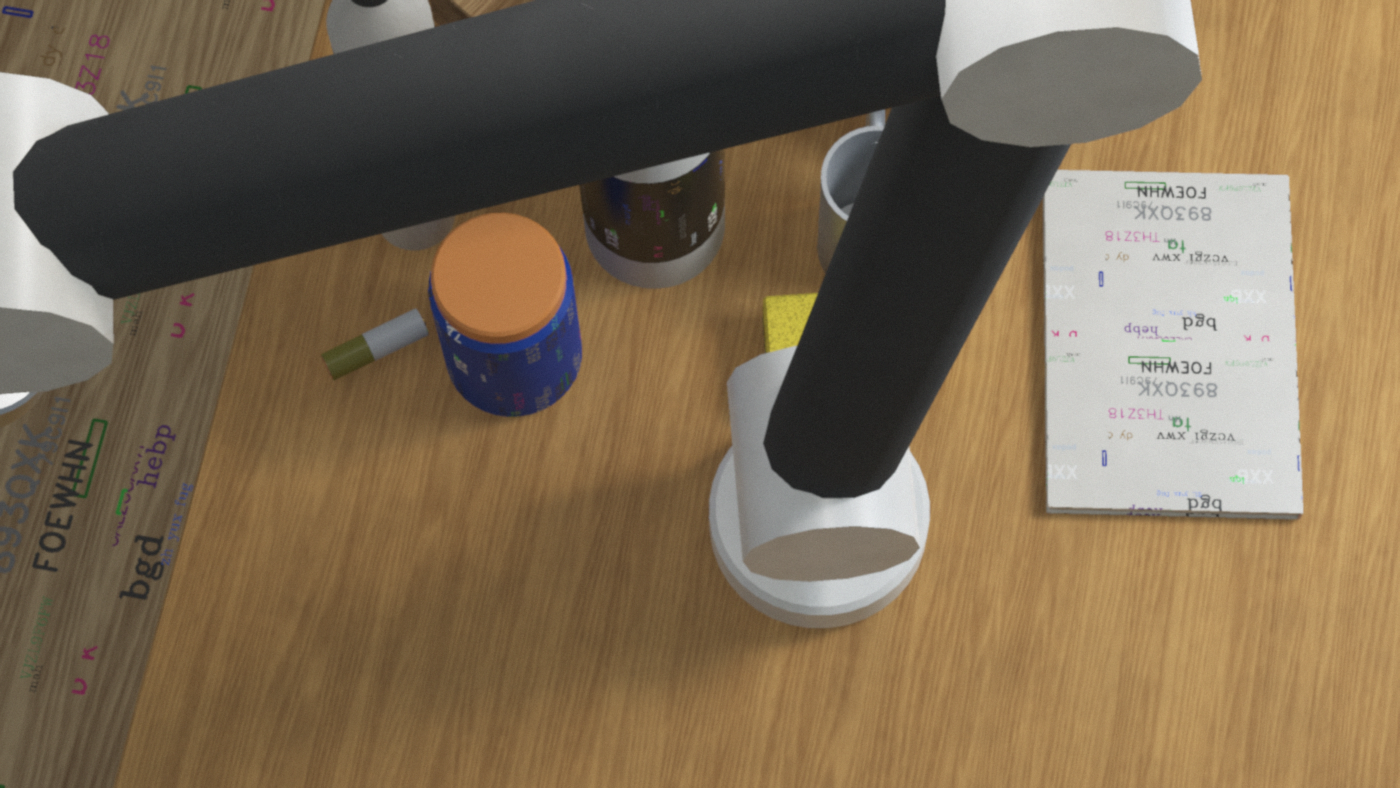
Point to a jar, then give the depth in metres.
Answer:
(506, 314), 1.680 metres

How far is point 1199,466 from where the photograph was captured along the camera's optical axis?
1766 millimetres

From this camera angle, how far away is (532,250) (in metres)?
1.69

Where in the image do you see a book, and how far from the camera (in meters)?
[1170, 346], 1.794 meters

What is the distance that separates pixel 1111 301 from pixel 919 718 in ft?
0.94

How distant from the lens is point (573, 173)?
1182 mm

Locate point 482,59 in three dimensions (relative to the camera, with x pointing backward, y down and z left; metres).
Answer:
(-1.170, -0.133, 0.086)

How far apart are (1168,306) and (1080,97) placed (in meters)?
0.69

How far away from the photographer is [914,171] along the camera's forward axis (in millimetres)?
1257

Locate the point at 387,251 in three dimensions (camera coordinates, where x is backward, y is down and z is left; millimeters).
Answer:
(-1837, -89, 195)

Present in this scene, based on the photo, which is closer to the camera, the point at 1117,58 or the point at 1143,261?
the point at 1117,58

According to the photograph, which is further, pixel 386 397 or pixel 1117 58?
pixel 386 397

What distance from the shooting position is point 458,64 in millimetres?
1173

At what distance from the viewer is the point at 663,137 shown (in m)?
1.16

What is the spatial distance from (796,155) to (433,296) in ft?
0.92

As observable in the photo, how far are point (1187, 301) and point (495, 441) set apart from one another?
432 millimetres

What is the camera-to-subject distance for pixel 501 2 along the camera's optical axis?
6.052ft

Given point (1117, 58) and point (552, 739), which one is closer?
point (1117, 58)

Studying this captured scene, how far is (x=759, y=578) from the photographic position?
5.648 feet
